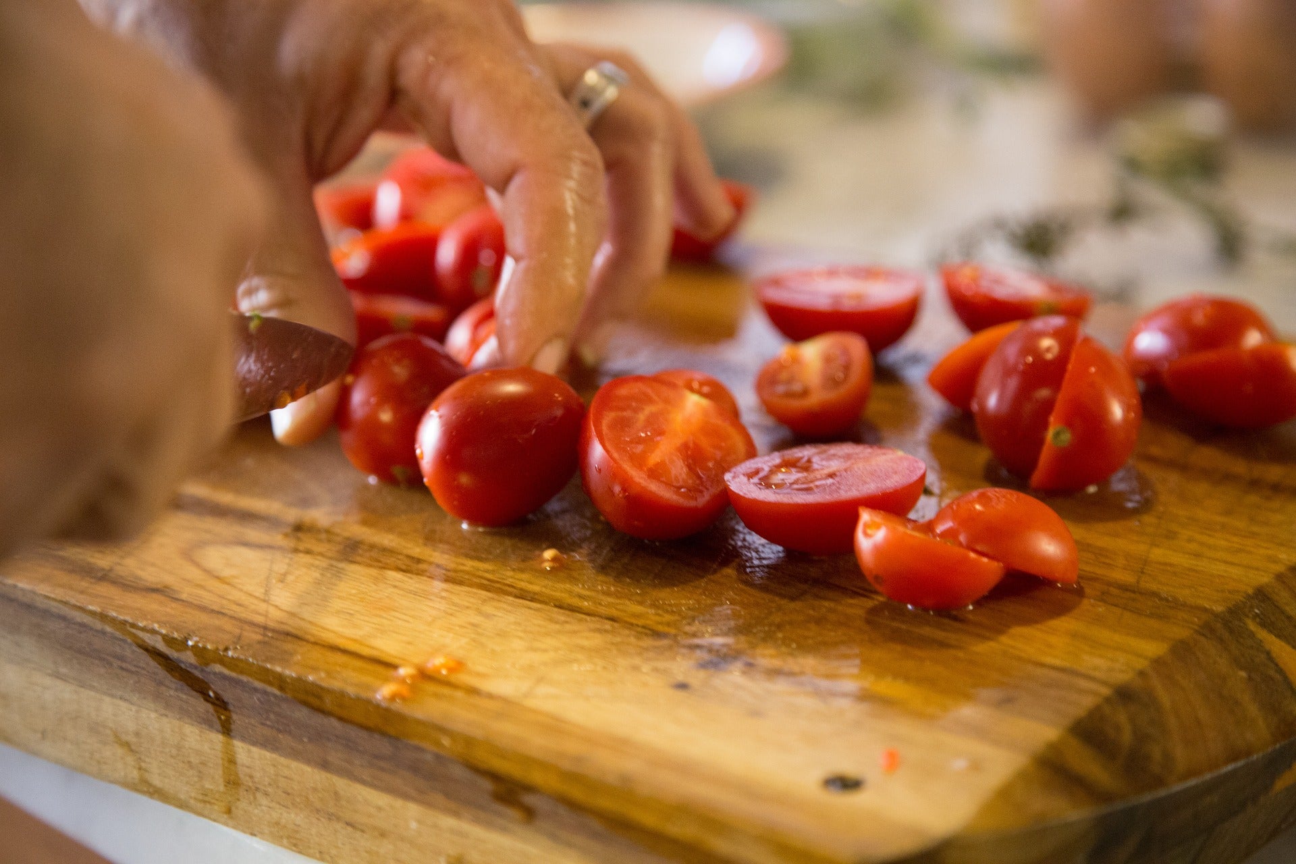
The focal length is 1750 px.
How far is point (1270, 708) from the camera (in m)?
0.276
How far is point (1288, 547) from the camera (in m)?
0.312
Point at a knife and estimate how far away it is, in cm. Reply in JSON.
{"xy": [281, 362], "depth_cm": 31.8}
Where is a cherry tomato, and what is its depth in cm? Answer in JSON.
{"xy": [823, 491], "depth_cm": 30.2}
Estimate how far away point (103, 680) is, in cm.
29.9
